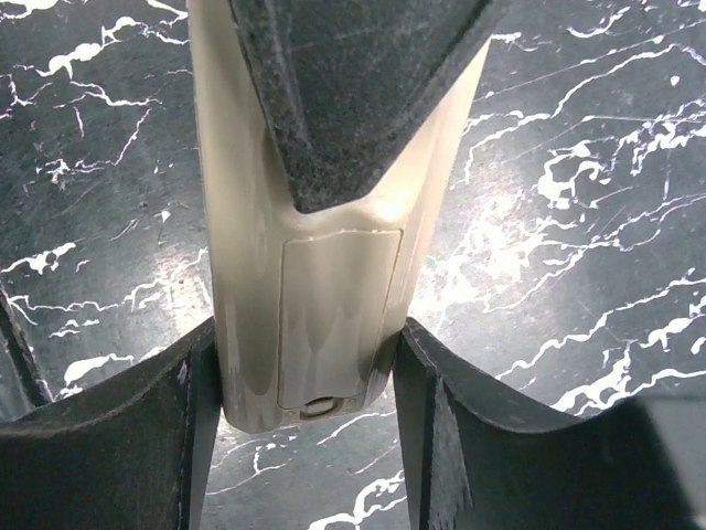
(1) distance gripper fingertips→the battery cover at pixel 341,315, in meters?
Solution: 0.046 m
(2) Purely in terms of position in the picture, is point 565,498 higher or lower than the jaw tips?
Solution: lower
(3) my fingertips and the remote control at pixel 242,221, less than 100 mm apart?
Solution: yes
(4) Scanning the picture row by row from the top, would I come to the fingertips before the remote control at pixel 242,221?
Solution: no
